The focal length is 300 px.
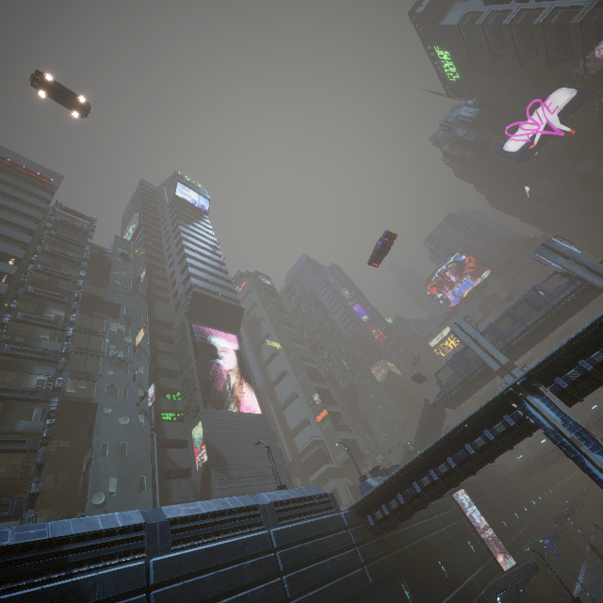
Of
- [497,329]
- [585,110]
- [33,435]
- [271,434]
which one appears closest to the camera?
[33,435]

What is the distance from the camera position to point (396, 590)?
58.1ft

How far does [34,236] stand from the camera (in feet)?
125

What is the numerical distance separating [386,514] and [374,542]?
7.03ft

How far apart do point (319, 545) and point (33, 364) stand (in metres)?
27.6

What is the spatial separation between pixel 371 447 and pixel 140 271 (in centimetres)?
6042

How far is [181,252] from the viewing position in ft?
173

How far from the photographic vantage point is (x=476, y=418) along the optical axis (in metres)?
17.0

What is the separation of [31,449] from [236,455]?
16731 mm

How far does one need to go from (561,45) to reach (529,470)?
232 feet

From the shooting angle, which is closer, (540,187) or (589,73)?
(589,73)

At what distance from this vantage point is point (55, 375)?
83.8 feet

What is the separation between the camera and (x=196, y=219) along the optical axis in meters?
67.9

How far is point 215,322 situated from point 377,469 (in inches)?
1157

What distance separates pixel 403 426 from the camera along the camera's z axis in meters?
71.2

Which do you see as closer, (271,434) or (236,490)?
(236,490)

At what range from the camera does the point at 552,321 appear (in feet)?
121

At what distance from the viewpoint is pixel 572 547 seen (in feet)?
135

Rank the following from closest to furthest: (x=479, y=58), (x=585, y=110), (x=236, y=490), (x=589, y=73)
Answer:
(x=236, y=490) < (x=589, y=73) < (x=585, y=110) < (x=479, y=58)

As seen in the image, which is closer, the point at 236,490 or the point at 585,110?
the point at 236,490

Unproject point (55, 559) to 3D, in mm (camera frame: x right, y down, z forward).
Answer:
(-8248, 8627, 10094)

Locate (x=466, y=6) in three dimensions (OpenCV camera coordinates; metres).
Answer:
(32.65, -58.32, 59.53)

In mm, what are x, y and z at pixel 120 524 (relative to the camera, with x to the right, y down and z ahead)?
(-7238, 8892, 12031)
